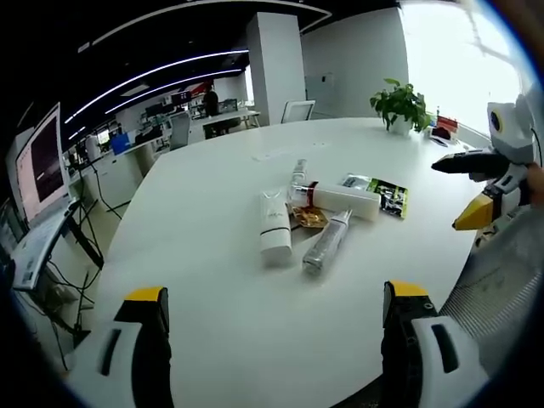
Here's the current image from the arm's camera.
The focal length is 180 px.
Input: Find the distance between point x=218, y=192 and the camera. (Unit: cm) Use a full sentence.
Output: From where the picture was taken, point x=218, y=192 is about 41.6 cm away.
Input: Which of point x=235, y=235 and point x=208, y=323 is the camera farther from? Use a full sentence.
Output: As for point x=235, y=235 and point x=208, y=323, the farther away is point x=235, y=235.
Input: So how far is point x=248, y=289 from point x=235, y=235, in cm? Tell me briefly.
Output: Point x=248, y=289 and point x=235, y=235 sit about 10.4 cm from each other.
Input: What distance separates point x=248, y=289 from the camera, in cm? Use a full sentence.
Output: The distance from the camera to point x=248, y=289 comes out to 20.3 cm.
